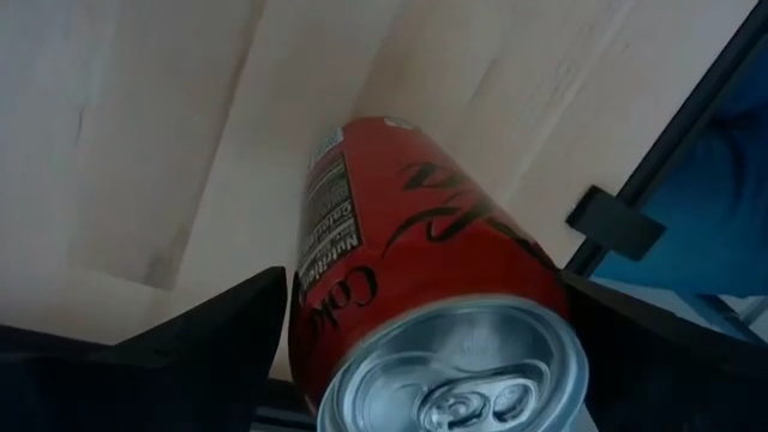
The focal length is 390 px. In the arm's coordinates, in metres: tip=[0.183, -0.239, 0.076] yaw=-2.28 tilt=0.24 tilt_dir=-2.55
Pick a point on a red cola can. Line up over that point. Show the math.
Red cola can: at (419, 276)
Spot straight below the gripper: (422, 287)
Error right in the image ≈ -0.012 m
Error up in the image ≈ 0.023 m
Image right, in the arm's axes = (cos(yaw), sin(yaw)) = (cos(-2.28), sin(-2.28)) = (-0.651, -0.759)
Image up, in the arm's axes = (-sin(yaw), cos(yaw)) = (0.759, -0.651)
Move = error right × image right + error up × image up = -0.012 × (-0.651, -0.759) + 0.023 × (0.759, -0.651) = (0.025, -0.006) m
Goal = tip + move = (0.183, -0.239) + (0.025, -0.006) = (0.208, -0.245) m
Length of the move = √(0.025² + (-0.006)²) = 0.026 m
Lined up already (within 0.02 m)? 0.026 ≥ 0.02, so no
